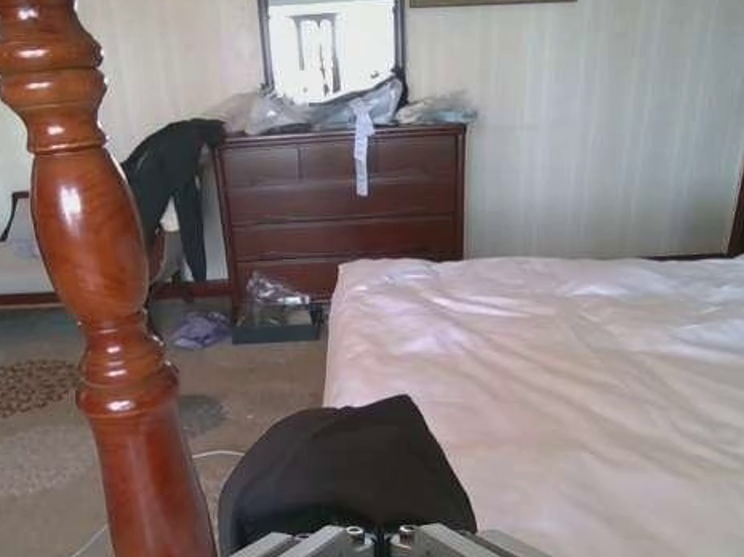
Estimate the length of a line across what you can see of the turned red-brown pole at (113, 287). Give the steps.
Physical span ≈ 6.7 cm
Edges: (63, 301), (148, 279)
Span in pixels = √((148 - 63)² + (301 - 279)²) = 88 px
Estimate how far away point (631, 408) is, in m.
0.872
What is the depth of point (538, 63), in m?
3.180
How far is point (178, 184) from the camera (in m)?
2.618
